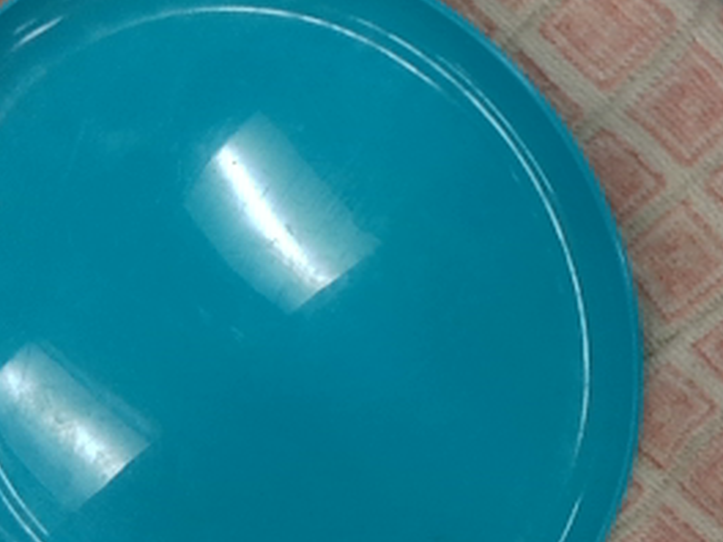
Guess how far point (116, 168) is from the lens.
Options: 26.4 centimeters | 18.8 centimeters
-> 18.8 centimeters
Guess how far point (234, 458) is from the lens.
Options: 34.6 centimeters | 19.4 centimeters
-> 19.4 centimeters
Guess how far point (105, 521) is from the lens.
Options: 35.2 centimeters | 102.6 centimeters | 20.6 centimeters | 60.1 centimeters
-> 20.6 centimeters
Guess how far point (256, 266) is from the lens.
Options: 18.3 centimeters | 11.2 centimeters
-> 18.3 centimeters
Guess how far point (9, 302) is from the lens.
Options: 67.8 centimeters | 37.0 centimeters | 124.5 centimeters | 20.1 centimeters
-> 20.1 centimeters
